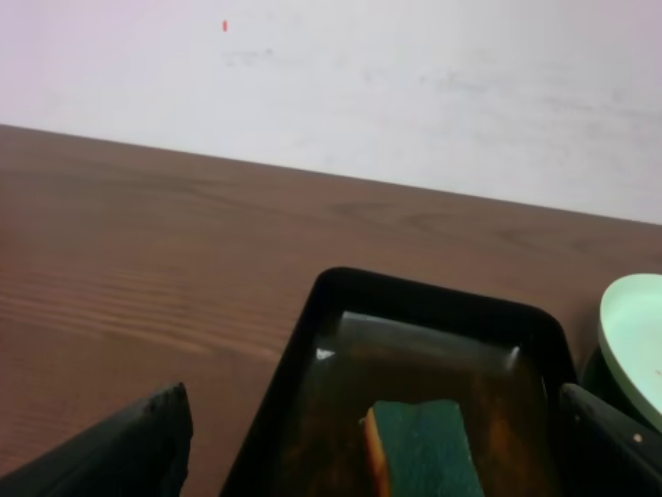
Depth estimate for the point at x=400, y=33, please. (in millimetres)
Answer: The camera is 503 mm from the point at x=400, y=33.
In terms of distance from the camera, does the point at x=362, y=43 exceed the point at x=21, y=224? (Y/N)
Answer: Y
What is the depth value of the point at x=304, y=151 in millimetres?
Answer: Approximately 599 mm.
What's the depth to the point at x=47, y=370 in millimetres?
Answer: Roughly 300 mm from the viewpoint.
